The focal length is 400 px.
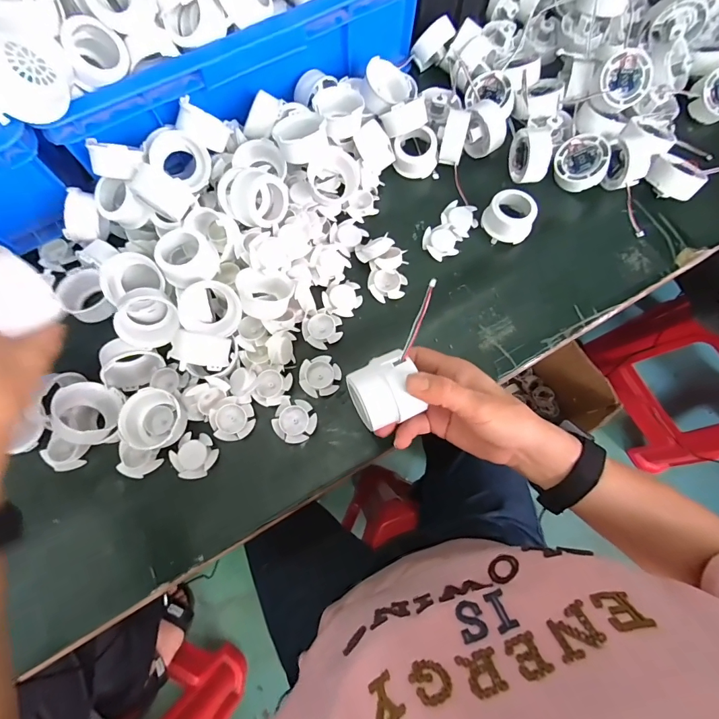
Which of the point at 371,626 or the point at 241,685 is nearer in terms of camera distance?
the point at 371,626

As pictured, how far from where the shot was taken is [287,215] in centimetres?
40.1

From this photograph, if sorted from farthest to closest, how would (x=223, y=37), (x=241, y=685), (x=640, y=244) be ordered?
(x=241, y=685)
(x=640, y=244)
(x=223, y=37)

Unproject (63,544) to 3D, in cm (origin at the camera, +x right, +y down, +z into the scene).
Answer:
(-26.9, 16.9, 36.0)

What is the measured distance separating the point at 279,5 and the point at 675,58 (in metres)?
0.45

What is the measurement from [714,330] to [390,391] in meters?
0.76

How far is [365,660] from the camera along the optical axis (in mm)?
235

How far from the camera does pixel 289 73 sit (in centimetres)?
44.0

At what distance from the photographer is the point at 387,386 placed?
0.964ft

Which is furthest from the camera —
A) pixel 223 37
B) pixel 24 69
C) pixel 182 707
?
pixel 182 707

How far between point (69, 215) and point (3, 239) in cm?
8.7

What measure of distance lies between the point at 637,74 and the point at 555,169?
0.12 m

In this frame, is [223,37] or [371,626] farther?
[223,37]

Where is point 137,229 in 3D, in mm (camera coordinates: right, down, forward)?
(-234, -137, 416)

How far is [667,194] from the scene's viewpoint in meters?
0.43

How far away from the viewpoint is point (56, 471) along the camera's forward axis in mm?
367

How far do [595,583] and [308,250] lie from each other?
0.35 metres

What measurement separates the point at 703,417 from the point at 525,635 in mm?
1277

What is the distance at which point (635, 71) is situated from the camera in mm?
416

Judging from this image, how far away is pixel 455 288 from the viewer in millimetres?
426

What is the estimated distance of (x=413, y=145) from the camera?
1.573ft

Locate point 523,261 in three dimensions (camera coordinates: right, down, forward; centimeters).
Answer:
(18.1, -10.8, 43.6)

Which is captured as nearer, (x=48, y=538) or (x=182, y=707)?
(x=48, y=538)
